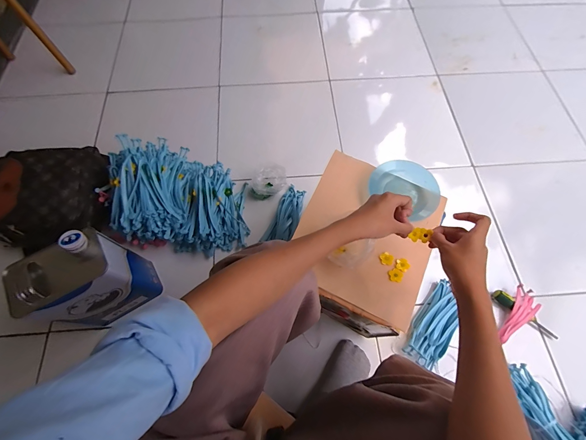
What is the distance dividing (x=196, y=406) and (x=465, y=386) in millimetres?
307

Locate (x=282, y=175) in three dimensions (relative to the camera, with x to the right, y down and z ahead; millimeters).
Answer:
(-30, -127, 797)

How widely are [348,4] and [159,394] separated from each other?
1.88 meters

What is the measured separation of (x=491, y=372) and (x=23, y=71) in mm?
1422

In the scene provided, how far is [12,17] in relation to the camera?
0.95 meters

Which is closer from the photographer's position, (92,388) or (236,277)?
(92,388)

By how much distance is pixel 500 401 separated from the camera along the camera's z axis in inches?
9.92

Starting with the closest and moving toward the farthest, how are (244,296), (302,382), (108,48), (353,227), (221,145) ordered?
(244,296)
(353,227)
(302,382)
(221,145)
(108,48)

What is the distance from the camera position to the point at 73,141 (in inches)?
38.37

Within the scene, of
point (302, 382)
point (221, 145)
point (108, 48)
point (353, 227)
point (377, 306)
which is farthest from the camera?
point (108, 48)

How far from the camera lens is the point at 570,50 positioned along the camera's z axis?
3.399 ft

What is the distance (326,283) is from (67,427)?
0.37 meters

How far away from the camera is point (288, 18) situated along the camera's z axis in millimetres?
1073

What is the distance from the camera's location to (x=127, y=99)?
0.92 metres

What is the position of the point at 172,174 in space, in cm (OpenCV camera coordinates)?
(-30.8, -11.5, 70.7)

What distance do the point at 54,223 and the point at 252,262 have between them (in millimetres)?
634

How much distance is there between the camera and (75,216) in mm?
652

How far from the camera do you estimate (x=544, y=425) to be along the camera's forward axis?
551 millimetres

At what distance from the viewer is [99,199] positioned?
69.8cm

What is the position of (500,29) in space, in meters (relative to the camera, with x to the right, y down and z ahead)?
(0.815, -0.746, 1.122)

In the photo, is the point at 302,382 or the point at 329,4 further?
the point at 329,4

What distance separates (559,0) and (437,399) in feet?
5.50

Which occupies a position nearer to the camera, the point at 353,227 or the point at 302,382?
the point at 353,227
